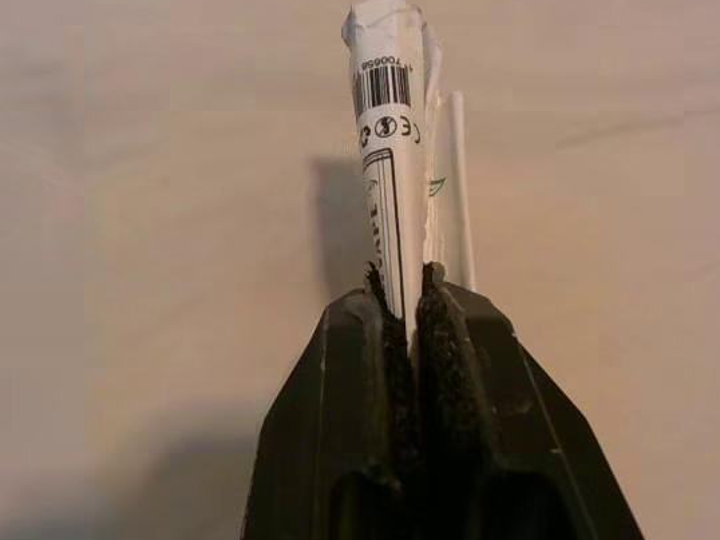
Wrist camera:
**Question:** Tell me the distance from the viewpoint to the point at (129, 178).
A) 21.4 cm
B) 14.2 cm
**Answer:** B)

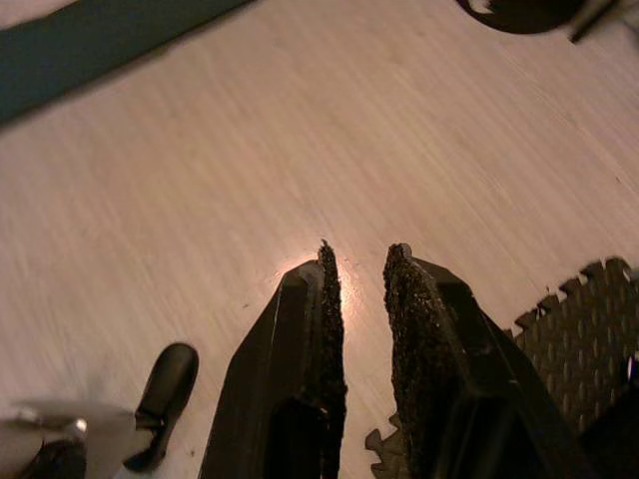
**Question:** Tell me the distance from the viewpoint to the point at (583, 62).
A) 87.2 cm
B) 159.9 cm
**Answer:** A)

